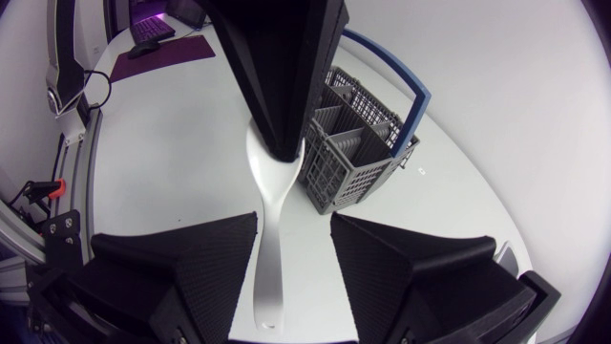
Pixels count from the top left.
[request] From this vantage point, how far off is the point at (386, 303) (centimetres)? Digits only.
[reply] 5.6
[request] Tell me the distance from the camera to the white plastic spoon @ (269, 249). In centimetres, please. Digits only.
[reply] 9.5
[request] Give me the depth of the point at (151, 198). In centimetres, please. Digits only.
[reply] 26.7
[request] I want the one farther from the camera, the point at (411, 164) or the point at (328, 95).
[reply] point at (411, 164)
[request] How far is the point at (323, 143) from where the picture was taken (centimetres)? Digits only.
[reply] 24.7
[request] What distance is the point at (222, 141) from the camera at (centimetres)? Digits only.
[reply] 36.5
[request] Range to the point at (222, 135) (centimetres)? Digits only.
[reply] 37.6
